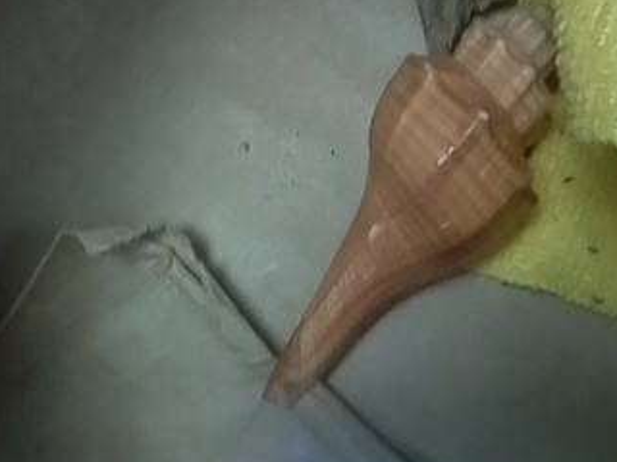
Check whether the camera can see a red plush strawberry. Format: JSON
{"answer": false}
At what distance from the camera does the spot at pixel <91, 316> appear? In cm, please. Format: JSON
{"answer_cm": 14}
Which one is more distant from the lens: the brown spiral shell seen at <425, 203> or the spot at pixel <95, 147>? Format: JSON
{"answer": "spot at pixel <95, 147>"}
